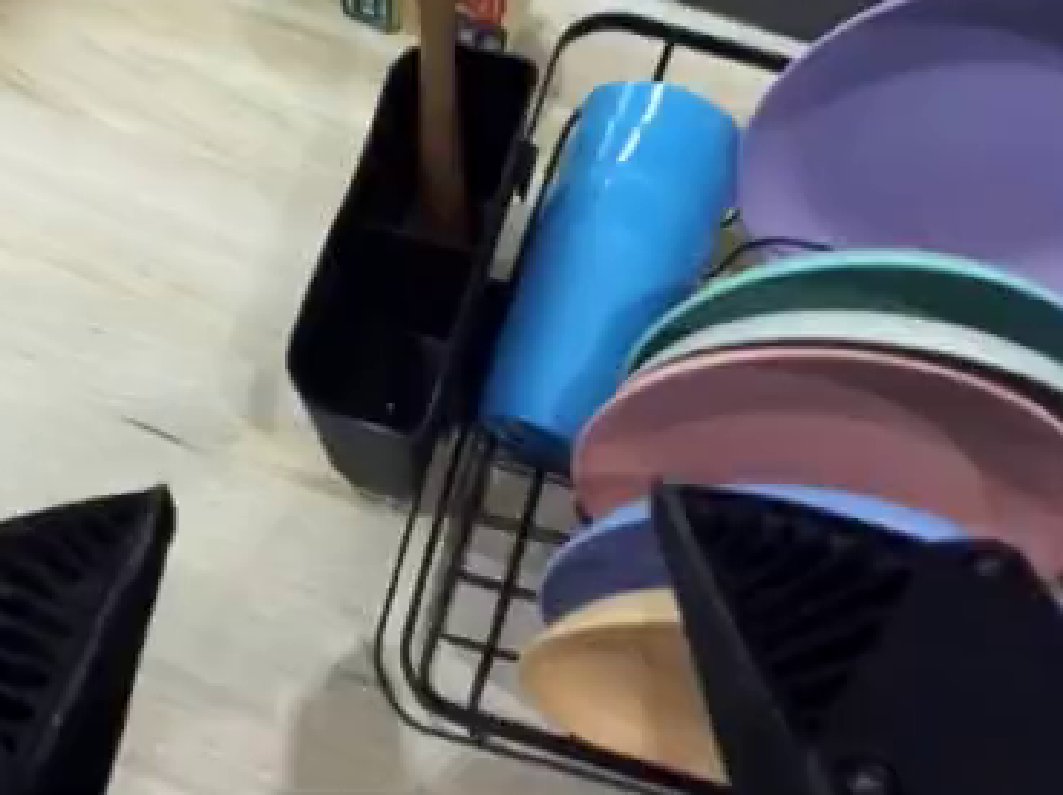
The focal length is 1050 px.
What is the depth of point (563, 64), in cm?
54.2
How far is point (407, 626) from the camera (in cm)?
42.3
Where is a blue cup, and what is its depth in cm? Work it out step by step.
Pixel: (646, 180)
Edges: (531, 457), (683, 90)
Size in the image = √((683 − 531)² + (457 − 90)²) = 397 px
Physical size ≈ 15.9 cm
Depth = focal length × physical size / size in the image = 1050 × 15.9 / 397 = 42.1 cm
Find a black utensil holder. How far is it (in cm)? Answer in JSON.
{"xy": [401, 301], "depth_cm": 44.2}
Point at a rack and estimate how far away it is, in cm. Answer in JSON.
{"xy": [491, 517], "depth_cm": 46.3}
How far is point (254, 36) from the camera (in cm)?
54.5
